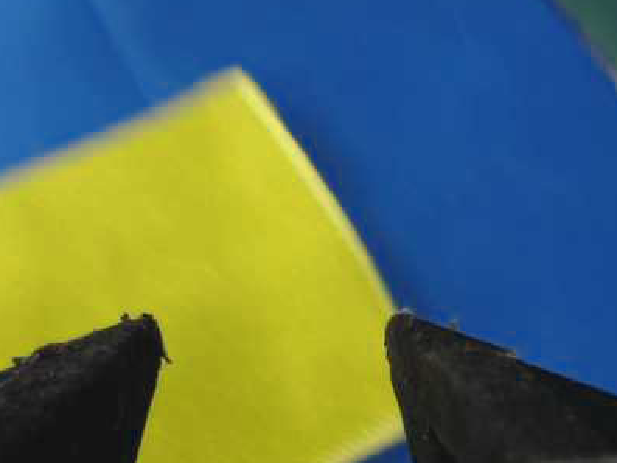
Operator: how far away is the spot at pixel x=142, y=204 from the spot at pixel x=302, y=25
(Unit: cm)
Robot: distance from the spot at pixel x=302, y=25 to the spot at pixel x=142, y=204 is roughly 11.4 centimeters
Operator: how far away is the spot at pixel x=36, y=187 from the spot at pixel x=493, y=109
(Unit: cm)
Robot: distance from the spot at pixel x=493, y=109 to the spot at pixel x=36, y=187 is roughly 17.5 centimeters
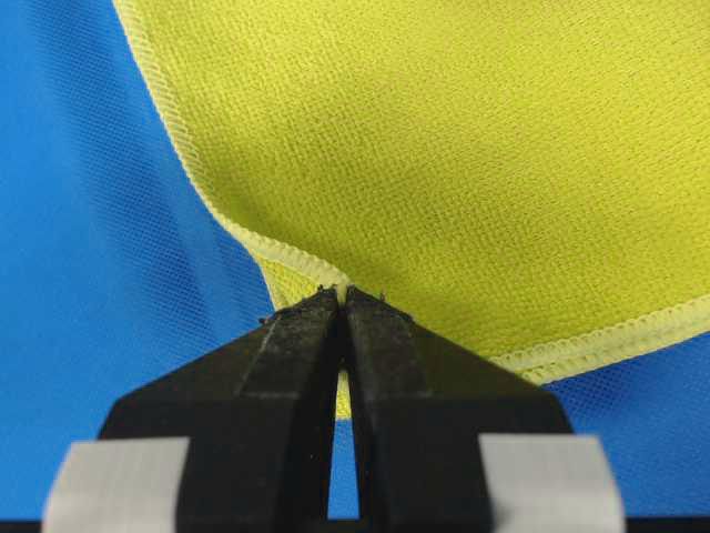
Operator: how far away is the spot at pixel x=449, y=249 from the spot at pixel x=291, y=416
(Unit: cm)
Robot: distance from the spot at pixel x=291, y=416 to the spot at pixel x=449, y=249 is roughly 10.0 centimeters
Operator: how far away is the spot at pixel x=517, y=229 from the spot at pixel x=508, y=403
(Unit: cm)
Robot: distance from the spot at pixel x=508, y=403 to the spot at pixel x=517, y=229 is roughly 9.9 centimeters
